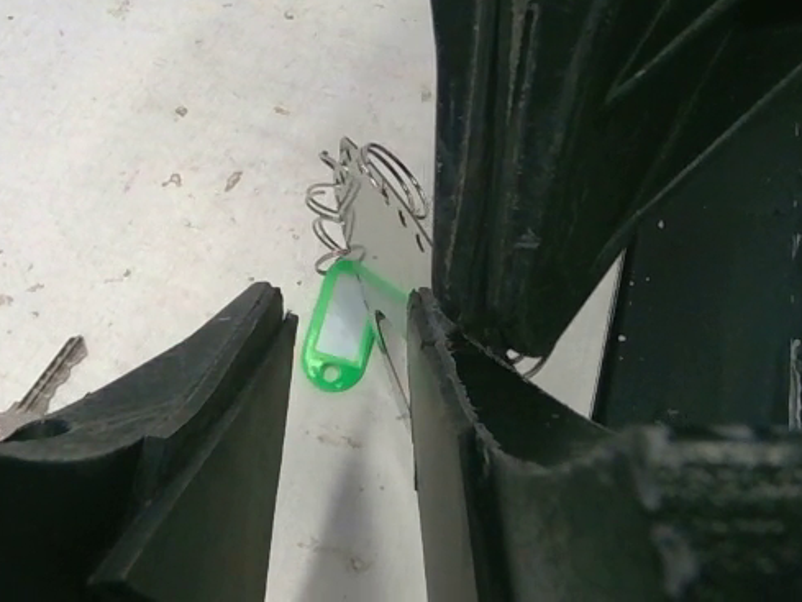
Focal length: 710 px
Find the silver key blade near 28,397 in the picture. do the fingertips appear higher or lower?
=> Higher.
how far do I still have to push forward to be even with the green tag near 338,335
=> Approximately 5 cm.
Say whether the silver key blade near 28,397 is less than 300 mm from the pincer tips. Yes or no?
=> Yes
